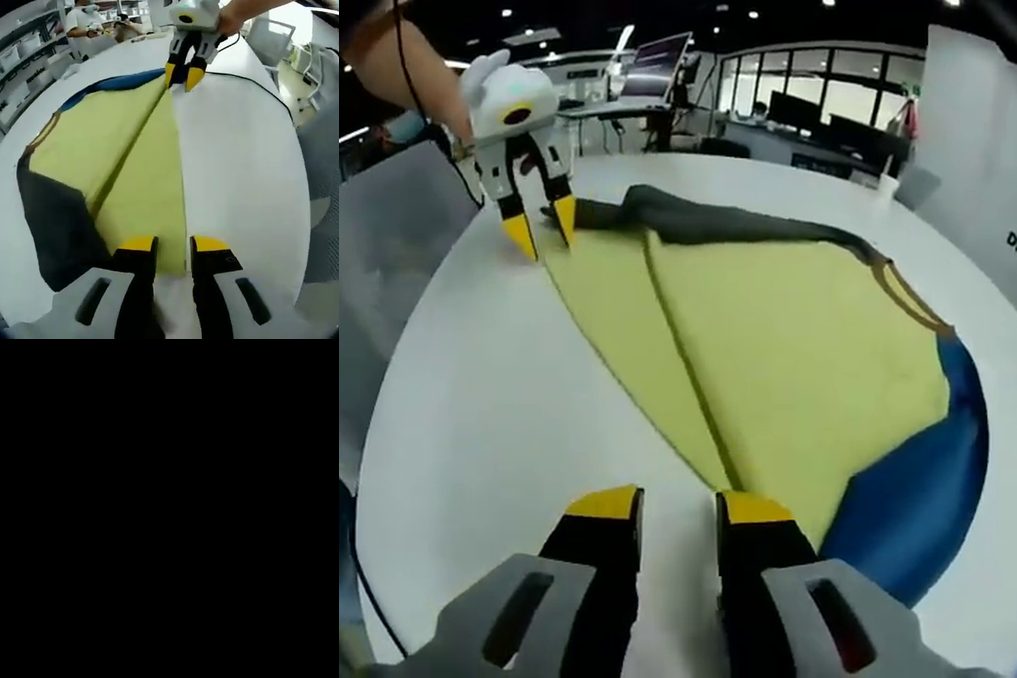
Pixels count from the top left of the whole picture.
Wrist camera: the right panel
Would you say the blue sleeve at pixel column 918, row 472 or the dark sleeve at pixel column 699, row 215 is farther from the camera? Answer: the dark sleeve
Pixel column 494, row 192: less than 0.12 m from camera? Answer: no
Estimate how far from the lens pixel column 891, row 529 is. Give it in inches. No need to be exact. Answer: 4 in
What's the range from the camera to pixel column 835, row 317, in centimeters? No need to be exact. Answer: 23 cm
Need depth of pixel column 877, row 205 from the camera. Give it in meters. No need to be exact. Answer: 0.60 m
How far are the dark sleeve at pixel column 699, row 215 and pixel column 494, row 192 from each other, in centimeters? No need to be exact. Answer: 22 cm
